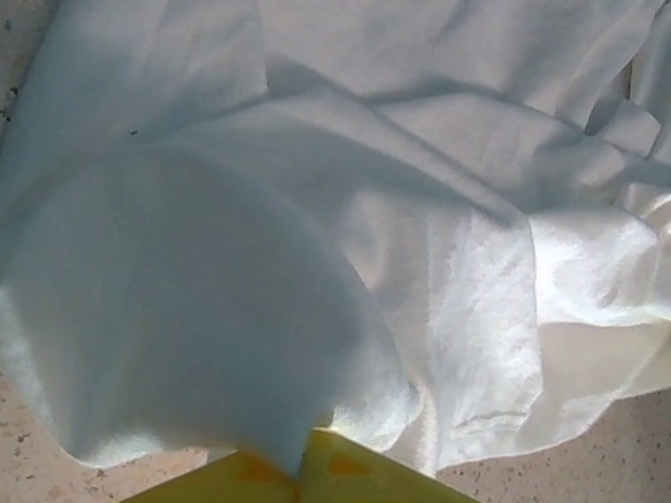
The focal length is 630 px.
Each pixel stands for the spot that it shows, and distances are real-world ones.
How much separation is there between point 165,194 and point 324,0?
13.3 centimetres

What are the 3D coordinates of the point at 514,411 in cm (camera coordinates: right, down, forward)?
(7.2, 6.5, 26.1)

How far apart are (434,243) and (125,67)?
10.4cm

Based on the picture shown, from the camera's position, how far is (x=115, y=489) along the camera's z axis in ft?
0.625

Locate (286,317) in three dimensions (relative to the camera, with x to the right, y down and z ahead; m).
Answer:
(-0.009, 0.012, 0.113)

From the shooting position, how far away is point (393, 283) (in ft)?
0.574

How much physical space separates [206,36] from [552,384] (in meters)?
0.221

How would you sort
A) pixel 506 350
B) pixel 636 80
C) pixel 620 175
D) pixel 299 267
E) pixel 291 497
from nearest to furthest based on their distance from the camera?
pixel 291 497, pixel 299 267, pixel 506 350, pixel 620 175, pixel 636 80

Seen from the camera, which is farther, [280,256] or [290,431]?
[280,256]

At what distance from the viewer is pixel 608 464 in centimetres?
38.4

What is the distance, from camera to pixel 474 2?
29.2 centimetres

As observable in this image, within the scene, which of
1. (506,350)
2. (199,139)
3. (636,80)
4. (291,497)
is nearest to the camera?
(291,497)

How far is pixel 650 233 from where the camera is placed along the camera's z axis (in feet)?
0.932

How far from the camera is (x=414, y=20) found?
0.270 m

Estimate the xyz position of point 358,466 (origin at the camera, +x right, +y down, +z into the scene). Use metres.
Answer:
(0.003, 0.027, 0.081)

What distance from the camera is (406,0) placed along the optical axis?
26.6 centimetres

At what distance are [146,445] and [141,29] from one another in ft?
0.407

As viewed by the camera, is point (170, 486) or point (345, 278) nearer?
point (170, 486)

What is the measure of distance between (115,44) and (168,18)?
0.020m

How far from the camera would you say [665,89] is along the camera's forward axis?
0.369 metres

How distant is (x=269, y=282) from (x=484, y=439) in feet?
0.576

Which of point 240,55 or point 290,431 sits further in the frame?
point 240,55

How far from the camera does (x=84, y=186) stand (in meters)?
0.156
